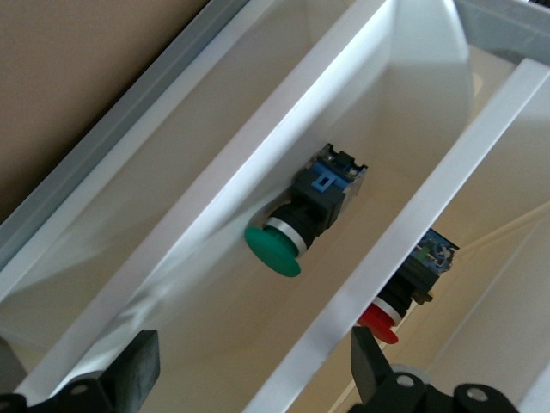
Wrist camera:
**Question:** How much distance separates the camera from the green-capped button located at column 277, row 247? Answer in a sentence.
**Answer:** It's about 18.9 centimeters away.

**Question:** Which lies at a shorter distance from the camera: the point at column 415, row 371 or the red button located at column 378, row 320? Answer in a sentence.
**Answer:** It's the point at column 415, row 371.

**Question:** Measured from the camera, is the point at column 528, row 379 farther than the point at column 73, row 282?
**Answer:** No

